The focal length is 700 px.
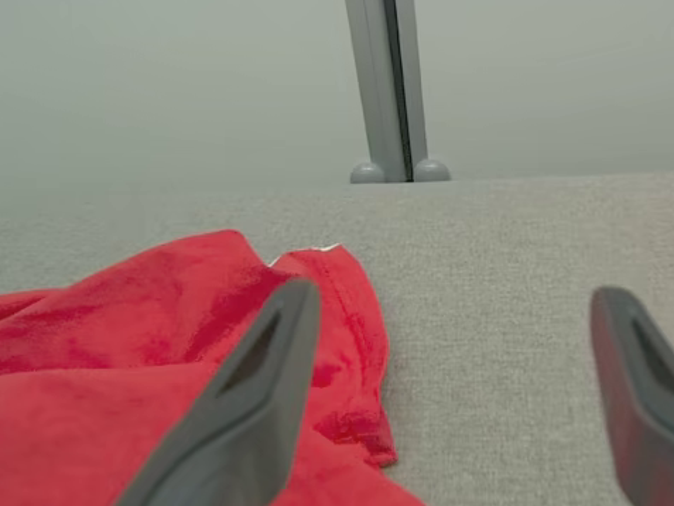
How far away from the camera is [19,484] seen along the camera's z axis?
22.8 cm

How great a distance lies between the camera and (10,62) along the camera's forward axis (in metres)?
0.773

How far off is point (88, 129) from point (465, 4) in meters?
0.426

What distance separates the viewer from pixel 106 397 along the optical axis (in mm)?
242

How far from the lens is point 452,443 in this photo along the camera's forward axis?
0.831 ft

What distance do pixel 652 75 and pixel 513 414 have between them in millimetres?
491

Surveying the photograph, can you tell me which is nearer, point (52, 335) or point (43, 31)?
point (52, 335)

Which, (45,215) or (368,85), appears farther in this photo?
(368,85)

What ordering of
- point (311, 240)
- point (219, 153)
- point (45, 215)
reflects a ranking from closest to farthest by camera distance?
point (311, 240)
point (45, 215)
point (219, 153)

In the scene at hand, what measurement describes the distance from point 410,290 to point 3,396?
17.2cm

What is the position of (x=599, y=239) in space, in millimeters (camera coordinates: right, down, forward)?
(140, -8, 352)

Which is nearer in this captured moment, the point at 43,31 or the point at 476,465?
the point at 476,465

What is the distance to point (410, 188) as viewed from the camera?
1.456ft

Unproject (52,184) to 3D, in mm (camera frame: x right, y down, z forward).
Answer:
(-317, -78, 849)

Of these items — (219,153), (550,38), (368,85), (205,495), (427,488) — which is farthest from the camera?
(219,153)

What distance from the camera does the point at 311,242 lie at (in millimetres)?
395

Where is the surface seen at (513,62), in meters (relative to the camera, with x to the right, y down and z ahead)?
(0.169, -0.185, 0.651)

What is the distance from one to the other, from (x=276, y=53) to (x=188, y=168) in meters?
0.175

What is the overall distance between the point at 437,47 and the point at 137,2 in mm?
289

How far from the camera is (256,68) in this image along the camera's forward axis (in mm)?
713

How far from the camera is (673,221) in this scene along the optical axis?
35.8cm

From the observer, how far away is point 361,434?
24.2cm

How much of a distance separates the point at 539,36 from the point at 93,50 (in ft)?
1.450
